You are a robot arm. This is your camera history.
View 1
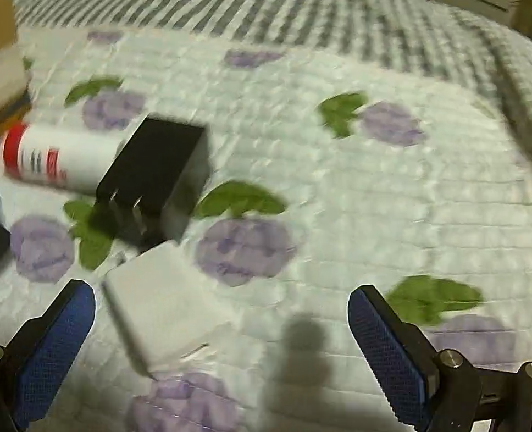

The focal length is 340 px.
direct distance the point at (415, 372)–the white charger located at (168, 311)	9.8 cm
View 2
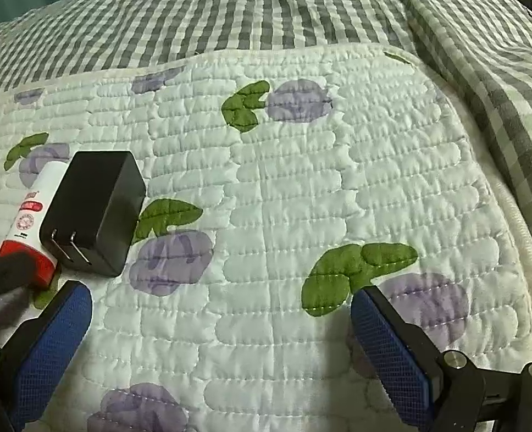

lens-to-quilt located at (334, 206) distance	16.0 cm
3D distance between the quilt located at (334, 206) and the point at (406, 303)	6.0 cm
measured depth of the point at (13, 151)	22.4 cm
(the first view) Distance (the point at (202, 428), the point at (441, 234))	14.0 cm
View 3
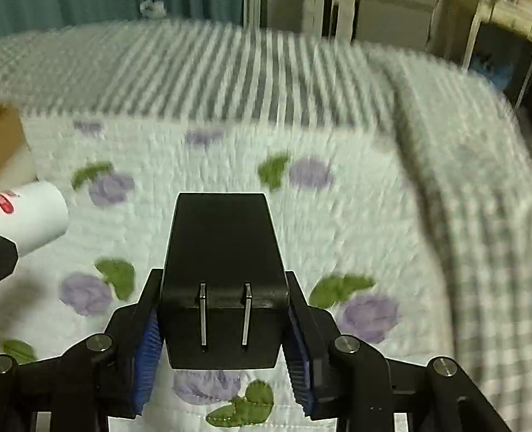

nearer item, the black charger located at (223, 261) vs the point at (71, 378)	the point at (71, 378)
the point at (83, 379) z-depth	6.1 cm
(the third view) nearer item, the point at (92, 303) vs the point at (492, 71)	the point at (92, 303)
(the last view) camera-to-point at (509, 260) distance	20.5 cm
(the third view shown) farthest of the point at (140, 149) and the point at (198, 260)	the point at (140, 149)
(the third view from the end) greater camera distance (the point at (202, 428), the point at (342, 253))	the point at (342, 253)
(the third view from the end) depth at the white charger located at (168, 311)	13.3 cm
